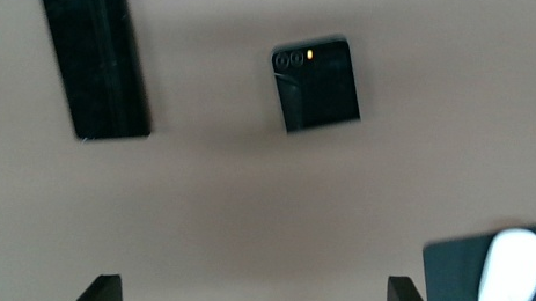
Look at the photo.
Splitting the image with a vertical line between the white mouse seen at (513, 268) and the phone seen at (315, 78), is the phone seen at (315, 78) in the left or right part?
Left
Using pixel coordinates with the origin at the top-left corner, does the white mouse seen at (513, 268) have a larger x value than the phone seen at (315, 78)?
Yes
